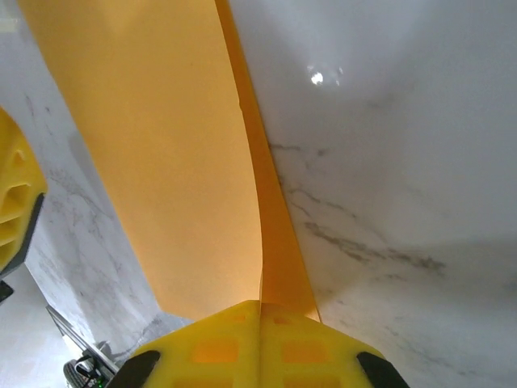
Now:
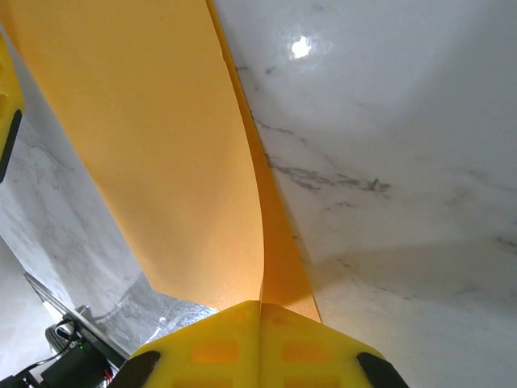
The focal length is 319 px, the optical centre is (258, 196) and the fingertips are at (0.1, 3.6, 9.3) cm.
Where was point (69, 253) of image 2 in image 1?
[97, 292]
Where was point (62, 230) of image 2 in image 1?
[93, 271]
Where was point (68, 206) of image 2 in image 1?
[102, 249]
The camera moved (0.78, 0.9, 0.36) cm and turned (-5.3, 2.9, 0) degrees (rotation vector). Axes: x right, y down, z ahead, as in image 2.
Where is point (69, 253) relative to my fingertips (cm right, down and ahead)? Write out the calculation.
In image 1: (97, 292)
Lens distortion: small, but the shift is too small to rely on once the turn is undone
Estimated depth ≈ 25.9 cm
Right of the camera ≈ -15.5 cm
Down from the camera ≈ 4.7 cm
Offset = (right, down, depth) - fingertips = (-15.5, 4.7, 25.9) - (0.1, 3.6, 9.3) = (-15.6, 1.1, 16.6) cm
Between the fingers? no
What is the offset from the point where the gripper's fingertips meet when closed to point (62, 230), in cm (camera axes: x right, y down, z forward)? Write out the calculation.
In image 1: (93, 271)
Lens distortion: small
With the camera's turn undone = (93, 271) rotated by (5.3, -2.9, 0) degrees = (75, 242)
Parallax in x = 75 - 62 = 13 px
Pixels from centre = 75 - 258 = -183 px
Depth = (focal length * move right - pixels from centre * move ahead) / parallax = (319 * 0.78 - (-183) * 0.36) / 13 = (248.82 - (-65.88)) / 13 = 314.7 / 13 = 24.2 cm
Right of the camera = (x - centre x) * depth / focal length = (62 - 258) * 24.2 / 319 = -14.9 cm
Down from the camera = (y - centre y) * depth / focal length = (230 - 196) * 24.2 / 319 = 2.6 cm
Offset = (right, down, depth) - fingertips = (-14.9, 2.6, 24.2) - (0.1, 3.6, 9.3) = (-15.0, -1.0, 14.9) cm
Between the fingers? no
